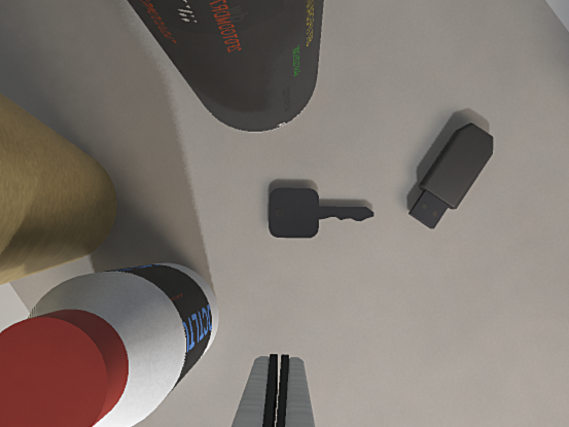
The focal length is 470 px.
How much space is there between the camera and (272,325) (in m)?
0.200

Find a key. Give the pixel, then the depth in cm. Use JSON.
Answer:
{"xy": [305, 213], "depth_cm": 19.9}

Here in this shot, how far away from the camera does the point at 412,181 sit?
0.201 meters

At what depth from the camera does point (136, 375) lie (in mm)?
122

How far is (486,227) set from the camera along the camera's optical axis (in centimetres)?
19.9

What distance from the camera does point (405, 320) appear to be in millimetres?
198

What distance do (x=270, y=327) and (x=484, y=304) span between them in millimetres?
92

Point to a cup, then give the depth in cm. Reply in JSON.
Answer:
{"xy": [30, 193], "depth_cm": 12.6}

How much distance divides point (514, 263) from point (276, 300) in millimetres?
104

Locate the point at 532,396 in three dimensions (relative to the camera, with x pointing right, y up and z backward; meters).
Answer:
(0.105, -0.078, -0.194)

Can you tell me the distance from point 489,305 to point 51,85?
21.2 centimetres

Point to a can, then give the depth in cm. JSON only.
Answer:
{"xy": [238, 41], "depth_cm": 11.2}

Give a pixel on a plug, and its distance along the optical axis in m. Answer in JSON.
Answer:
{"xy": [452, 174], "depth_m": 0.193}

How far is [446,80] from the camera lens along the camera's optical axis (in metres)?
0.203

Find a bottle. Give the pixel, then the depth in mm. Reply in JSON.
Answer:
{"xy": [95, 354], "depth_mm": 107}

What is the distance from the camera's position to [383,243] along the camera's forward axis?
200mm

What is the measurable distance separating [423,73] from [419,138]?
2.9 cm

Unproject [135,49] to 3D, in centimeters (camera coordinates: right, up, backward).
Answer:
(-6.5, 7.1, -21.0)

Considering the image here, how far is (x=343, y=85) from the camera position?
0.205 meters
